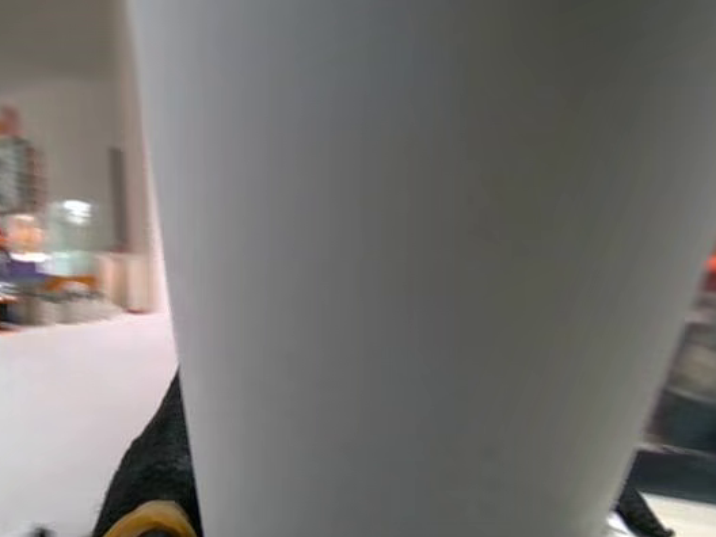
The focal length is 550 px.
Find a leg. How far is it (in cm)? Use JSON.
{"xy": [388, 299], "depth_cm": 4.6}
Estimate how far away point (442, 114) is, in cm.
4.1
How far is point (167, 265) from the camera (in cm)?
6.1
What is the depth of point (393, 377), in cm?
4.9
